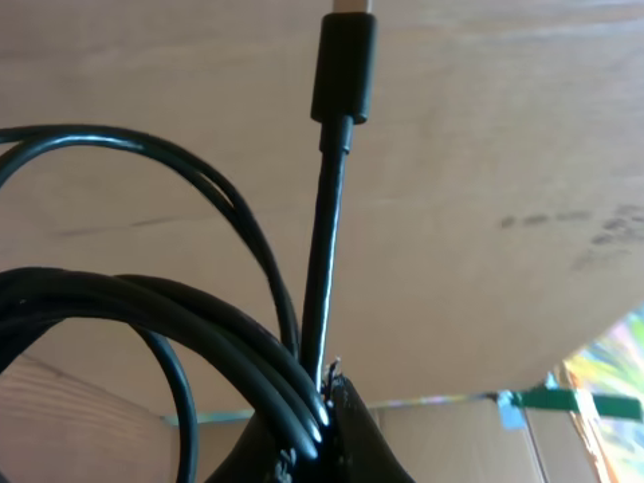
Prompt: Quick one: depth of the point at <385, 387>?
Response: 80.3 centimetres

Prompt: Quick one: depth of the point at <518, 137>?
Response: 27.5 centimetres

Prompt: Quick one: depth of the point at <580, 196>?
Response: 33.9 centimetres

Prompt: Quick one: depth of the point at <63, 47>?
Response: 19.1 centimetres

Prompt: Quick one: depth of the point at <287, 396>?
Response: 7.5 centimetres

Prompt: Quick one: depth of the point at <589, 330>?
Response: 61.7 centimetres

